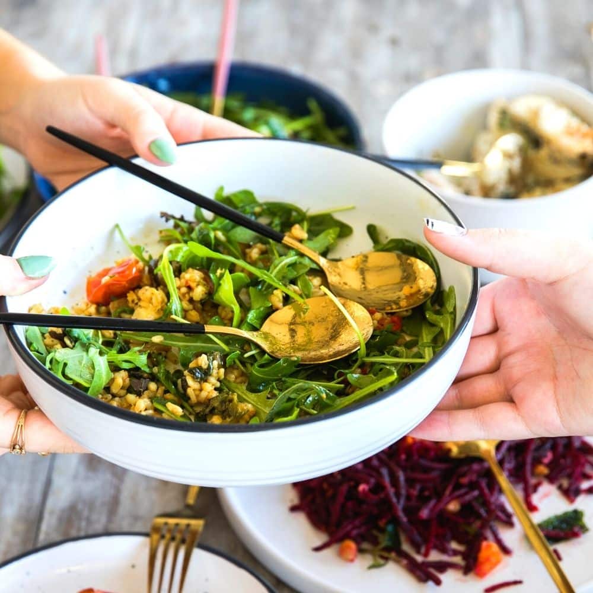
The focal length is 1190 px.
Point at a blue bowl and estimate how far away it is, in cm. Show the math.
Location: (244, 85)
Edges: (33, 173), (332, 92)
Apparent size = sqrt((332 - 33)^2 + (173 - 92)^2) = 310 px
Physical size ≈ 24.2 cm
Distance = focal length * physical size / apparent size = 1190 * 24.2 / 310 = 92.9 cm
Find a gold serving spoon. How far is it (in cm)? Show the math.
Location: (342, 277)
Edges: (45, 128), (428, 297)
Apparent size = sqrt((428 - 45)^2 + (297 - 128)^2) = 419 px
Physical size ≈ 20.5 cm
Distance = focal length * physical size / apparent size = 1190 * 20.5 / 419 = 58.2 cm
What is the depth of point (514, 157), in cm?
79.1
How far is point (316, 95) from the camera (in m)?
0.917
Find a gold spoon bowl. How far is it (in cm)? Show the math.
Location: (308, 331)
Edges: (205, 332), (372, 326)
Apparent size = sqrt((372 - 205)^2 + (332 - 326)^2) = 167 px
Physical size ≈ 7.8 cm
Distance = focal length * physical size / apparent size = 1190 * 7.8 / 167 = 55.6 cm
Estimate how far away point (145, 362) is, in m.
0.542
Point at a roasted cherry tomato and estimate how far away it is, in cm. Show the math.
Location: (114, 281)
Edges: (86, 297), (142, 265)
Apparent size = sqrt((142 - 86)^2 + (297 - 265)^2) = 64 px
Physical size ≈ 3.1 cm
Distance = focal length * physical size / apparent size = 1190 * 3.1 / 64 = 57.6 cm
